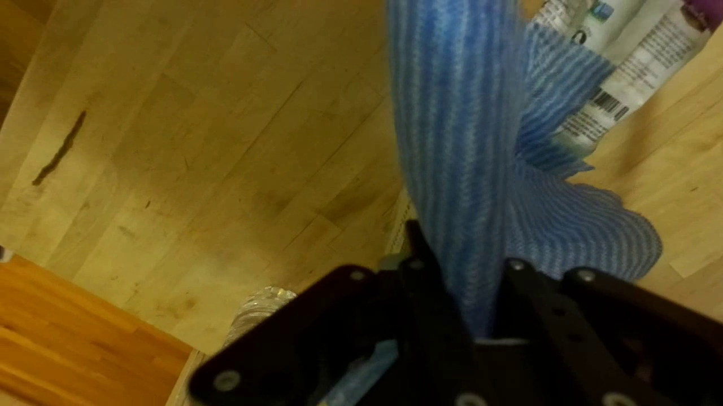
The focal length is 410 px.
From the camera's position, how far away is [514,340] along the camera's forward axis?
99 millimetres

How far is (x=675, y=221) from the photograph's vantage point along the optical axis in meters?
0.31

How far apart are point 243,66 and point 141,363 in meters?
2.00

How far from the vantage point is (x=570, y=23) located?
0.679 ft

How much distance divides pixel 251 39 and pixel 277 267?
0.18 m

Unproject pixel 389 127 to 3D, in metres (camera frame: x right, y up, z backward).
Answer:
(0.017, 0.052, -0.279)

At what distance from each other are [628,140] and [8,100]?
1.59m

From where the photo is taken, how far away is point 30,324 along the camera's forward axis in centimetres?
174.2

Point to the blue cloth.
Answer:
(457, 124)

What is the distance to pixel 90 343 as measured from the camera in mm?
1794

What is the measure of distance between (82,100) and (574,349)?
1.035 feet

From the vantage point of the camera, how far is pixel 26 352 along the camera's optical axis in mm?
1832

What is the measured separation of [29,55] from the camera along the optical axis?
116.9 centimetres

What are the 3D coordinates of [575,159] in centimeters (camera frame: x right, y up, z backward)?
(12.3, 2.7, -24.3)

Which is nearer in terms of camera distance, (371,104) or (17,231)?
(371,104)

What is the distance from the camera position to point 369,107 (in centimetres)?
27.3

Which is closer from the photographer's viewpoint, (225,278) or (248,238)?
(248,238)

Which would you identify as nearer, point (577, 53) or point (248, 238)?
point (577, 53)
